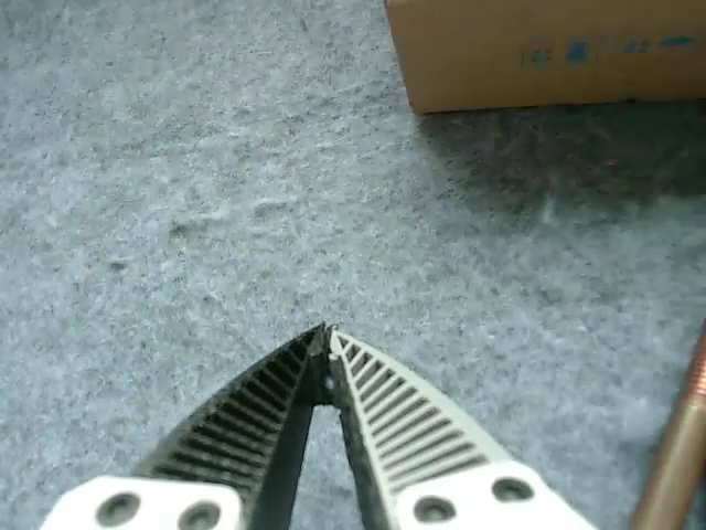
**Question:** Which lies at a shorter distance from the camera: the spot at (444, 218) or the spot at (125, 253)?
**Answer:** the spot at (444, 218)

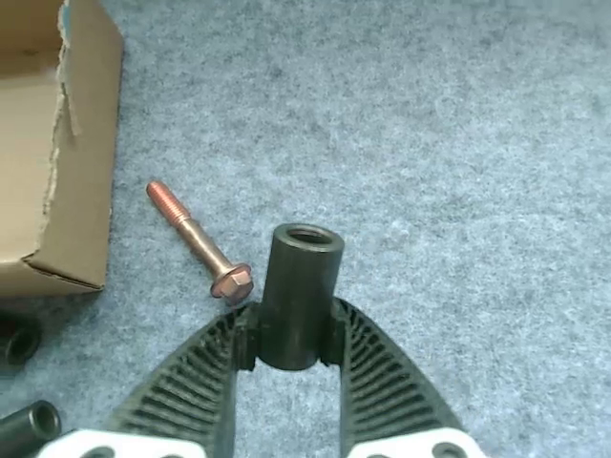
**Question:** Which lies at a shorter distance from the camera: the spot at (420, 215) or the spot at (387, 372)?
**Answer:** the spot at (387, 372)

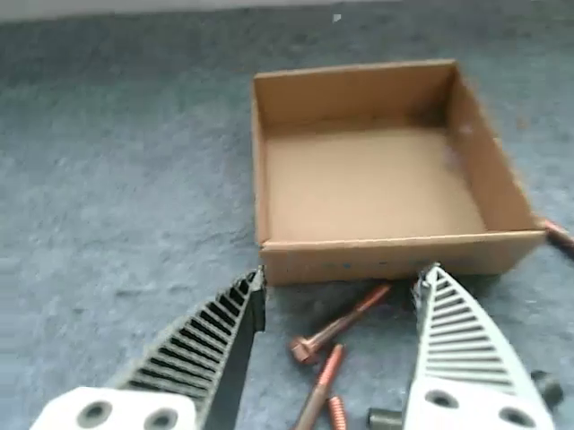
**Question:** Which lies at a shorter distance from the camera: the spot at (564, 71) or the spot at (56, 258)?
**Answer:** the spot at (56, 258)

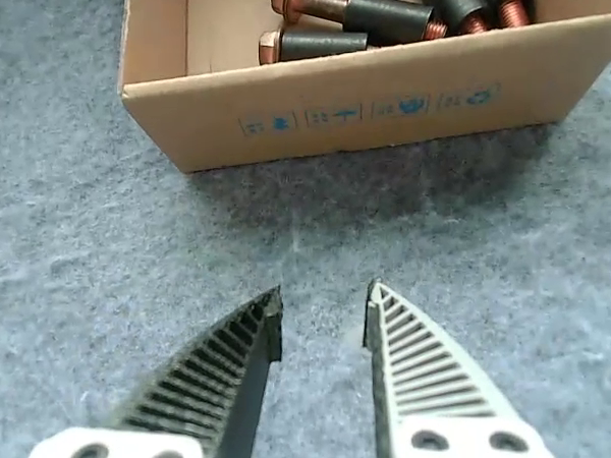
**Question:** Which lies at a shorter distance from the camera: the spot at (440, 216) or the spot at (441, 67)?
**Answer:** the spot at (441, 67)

